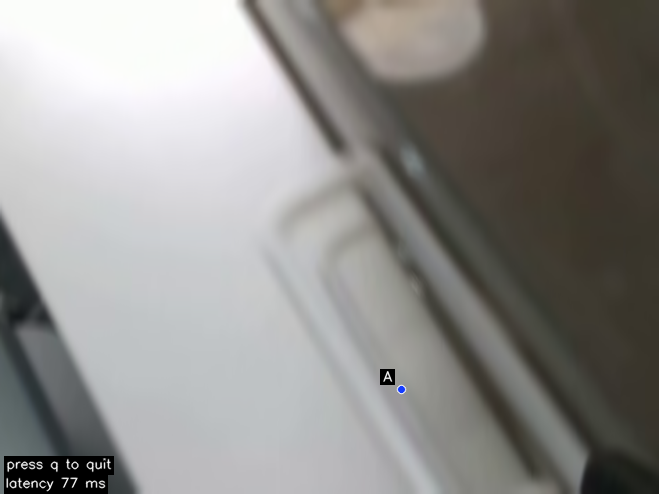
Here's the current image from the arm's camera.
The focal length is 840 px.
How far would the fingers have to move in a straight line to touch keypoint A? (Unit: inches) 8.7
